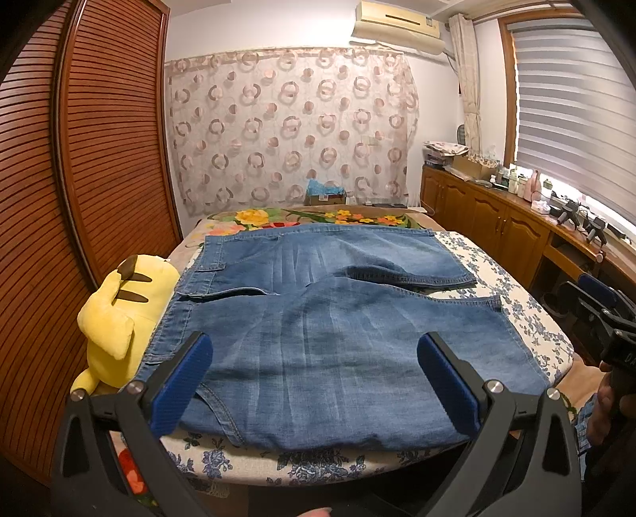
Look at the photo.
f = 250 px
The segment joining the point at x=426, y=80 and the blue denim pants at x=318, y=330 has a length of 255 cm.
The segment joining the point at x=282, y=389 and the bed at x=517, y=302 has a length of 42 cm.
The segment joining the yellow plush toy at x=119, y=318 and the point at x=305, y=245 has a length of 45 cm.
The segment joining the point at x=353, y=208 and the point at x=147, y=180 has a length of 122 cm.
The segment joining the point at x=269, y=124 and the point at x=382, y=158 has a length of 105 cm.
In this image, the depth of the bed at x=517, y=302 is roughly 33 cm.
